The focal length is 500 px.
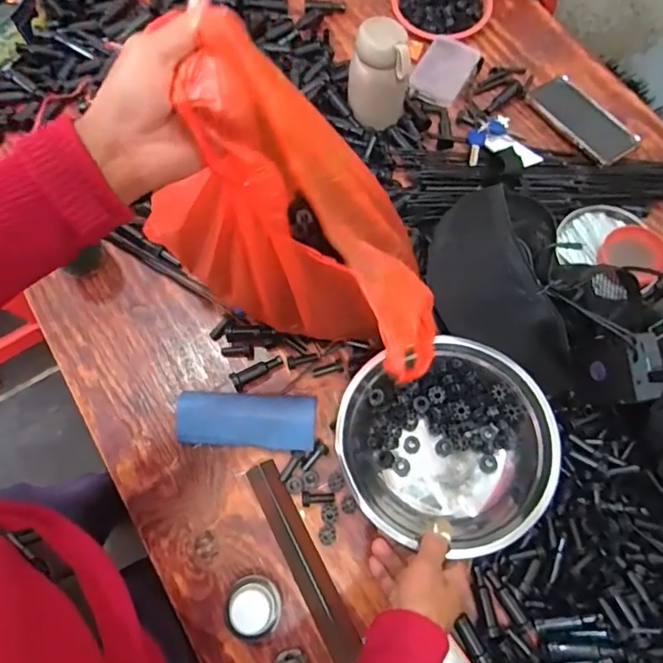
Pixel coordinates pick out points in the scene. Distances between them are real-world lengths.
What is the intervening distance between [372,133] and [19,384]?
48.67 inches

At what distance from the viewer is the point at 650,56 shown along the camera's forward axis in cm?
153.4

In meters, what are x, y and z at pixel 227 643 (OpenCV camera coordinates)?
(-0.111, 0.333, 0.530)

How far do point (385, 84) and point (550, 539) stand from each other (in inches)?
23.18

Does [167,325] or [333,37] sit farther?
[333,37]

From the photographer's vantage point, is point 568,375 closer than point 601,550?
No

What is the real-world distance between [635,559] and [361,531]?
29.0 cm

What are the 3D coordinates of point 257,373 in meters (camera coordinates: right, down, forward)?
(-0.092, 0.052, 0.617)

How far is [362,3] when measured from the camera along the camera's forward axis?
84.0 cm

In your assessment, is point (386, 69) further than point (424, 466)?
Yes

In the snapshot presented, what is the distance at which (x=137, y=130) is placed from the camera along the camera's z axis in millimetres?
308

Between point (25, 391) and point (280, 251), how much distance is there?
126.0cm

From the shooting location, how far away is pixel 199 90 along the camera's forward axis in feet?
1.062

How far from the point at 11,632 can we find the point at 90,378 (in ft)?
1.227

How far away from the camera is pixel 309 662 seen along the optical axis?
525 mm

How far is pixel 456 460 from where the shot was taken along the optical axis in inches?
22.44

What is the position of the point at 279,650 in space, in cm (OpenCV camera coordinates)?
(-5.5, 33.8, 52.6)

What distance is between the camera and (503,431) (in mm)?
557

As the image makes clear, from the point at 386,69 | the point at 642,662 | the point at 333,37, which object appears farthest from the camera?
the point at 333,37

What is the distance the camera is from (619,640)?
1.604 ft

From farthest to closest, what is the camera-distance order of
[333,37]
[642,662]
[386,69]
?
[333,37] → [386,69] → [642,662]

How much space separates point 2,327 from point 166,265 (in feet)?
2.726

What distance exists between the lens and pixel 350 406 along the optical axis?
22.47 inches
